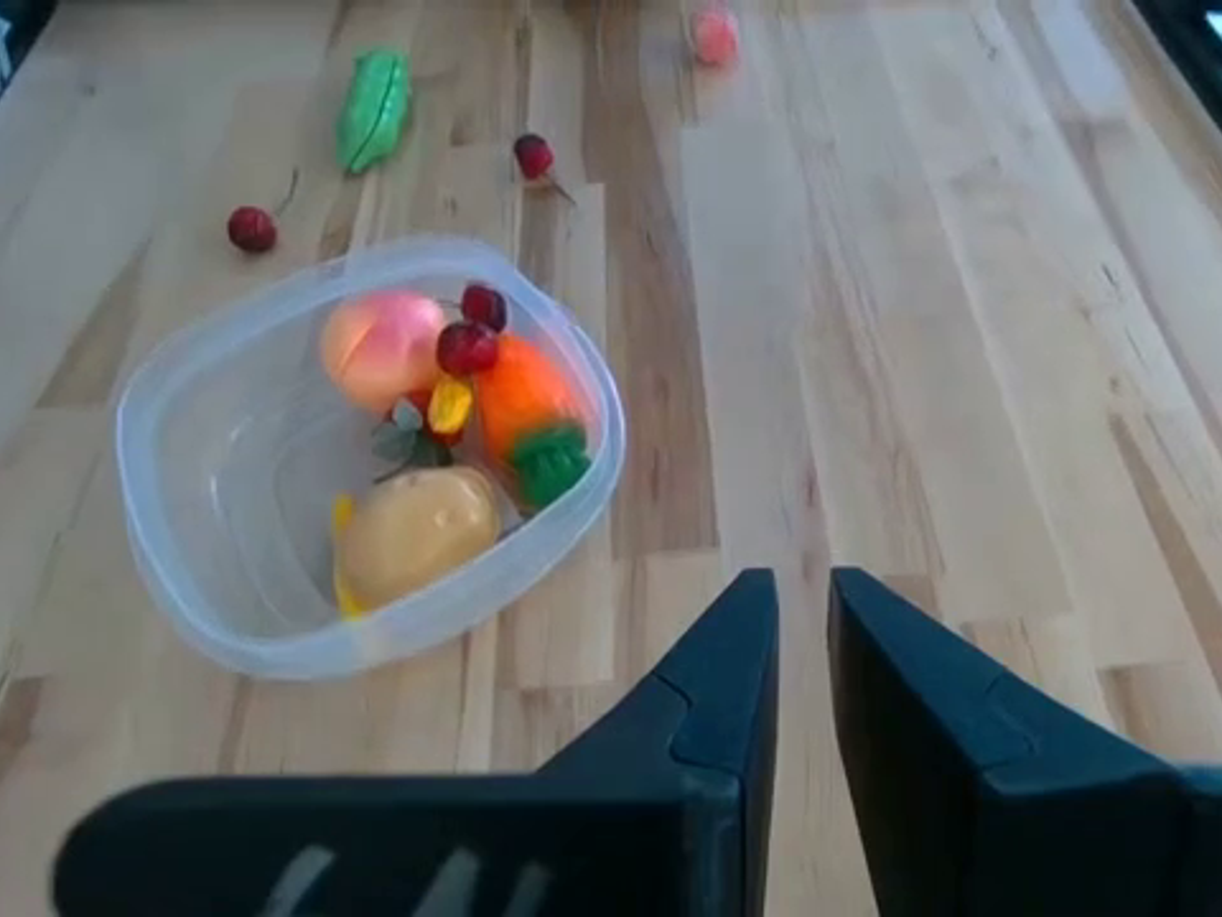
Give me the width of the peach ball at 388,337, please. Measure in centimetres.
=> approximately 4.5 cm
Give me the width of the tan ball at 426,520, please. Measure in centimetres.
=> approximately 5.8 cm
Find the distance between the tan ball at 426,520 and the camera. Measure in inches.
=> approximately 11.3 in
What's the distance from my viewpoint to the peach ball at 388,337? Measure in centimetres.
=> approximately 33.2 cm
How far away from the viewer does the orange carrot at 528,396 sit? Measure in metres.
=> approximately 0.327 m
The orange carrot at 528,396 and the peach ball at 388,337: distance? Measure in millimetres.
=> approximately 63 mm
